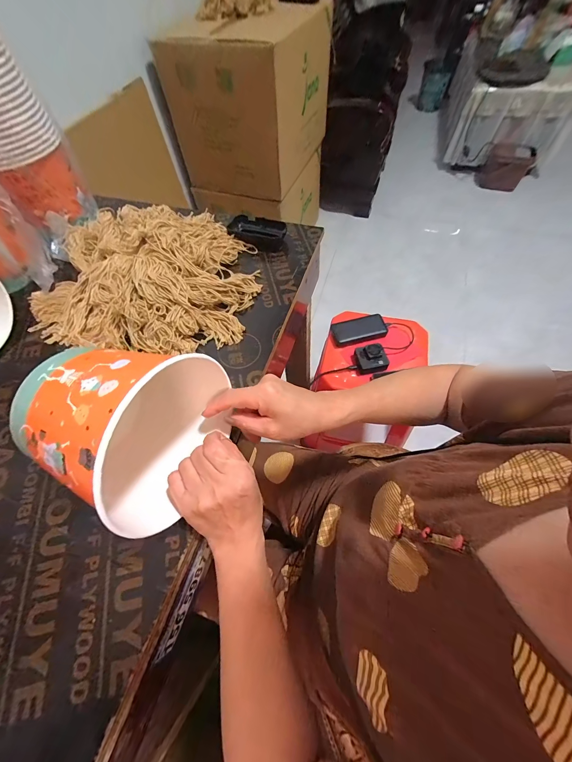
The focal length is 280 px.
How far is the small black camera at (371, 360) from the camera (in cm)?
76.7
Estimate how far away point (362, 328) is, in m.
0.818
